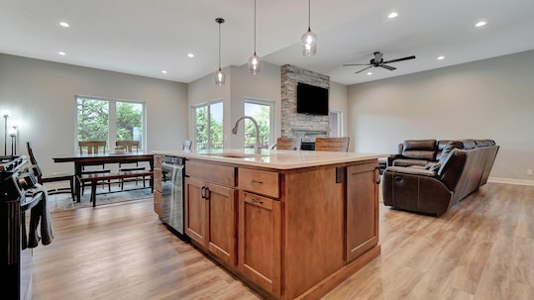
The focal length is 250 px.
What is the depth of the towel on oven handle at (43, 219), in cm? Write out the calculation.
Edge pixels: (38, 187), (46, 245)
Actual span ≈ 33.6 cm
Span in pixels = √((46 - 38)² + (245 - 187)²) = 59 px
Distance = focal length × actual span / span in pixels = 250 × 33.6 / 59 = 142.4 cm
